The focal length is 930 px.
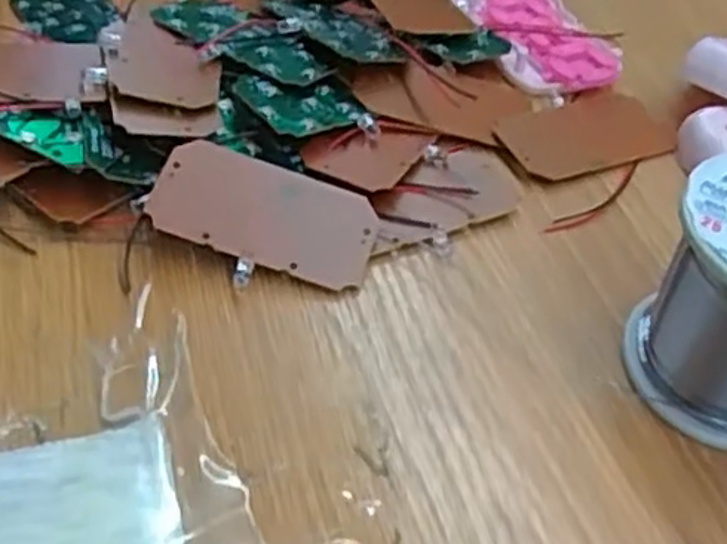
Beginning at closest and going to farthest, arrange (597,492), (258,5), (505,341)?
(597,492), (505,341), (258,5)

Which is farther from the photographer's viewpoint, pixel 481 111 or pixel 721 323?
pixel 481 111

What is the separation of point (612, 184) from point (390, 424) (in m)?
0.142

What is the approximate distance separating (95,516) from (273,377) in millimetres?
65

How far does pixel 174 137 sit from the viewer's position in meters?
0.319

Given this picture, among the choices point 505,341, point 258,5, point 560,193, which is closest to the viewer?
point 505,341

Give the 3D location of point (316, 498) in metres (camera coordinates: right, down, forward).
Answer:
(-0.012, 0.060, 0.253)

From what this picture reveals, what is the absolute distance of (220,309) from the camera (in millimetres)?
297

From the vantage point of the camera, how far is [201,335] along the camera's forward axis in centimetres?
28.9

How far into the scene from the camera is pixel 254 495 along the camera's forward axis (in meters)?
0.253

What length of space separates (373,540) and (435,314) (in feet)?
0.263

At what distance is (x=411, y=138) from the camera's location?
351 mm

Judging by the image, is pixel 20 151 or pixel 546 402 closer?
pixel 546 402

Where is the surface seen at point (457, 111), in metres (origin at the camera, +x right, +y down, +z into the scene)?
(0.037, -0.062, 0.356)

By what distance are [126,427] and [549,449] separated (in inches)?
4.70

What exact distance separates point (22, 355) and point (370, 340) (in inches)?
4.11

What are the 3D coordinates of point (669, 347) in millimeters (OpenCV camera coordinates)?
(93, 23, 282)

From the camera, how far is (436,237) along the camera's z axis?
0.322m

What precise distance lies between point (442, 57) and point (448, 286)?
0.119 m

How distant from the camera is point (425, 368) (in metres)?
0.286

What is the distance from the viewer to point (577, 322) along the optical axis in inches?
11.90

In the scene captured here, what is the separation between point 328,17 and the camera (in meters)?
0.393

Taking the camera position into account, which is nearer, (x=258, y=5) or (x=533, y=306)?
(x=533, y=306)
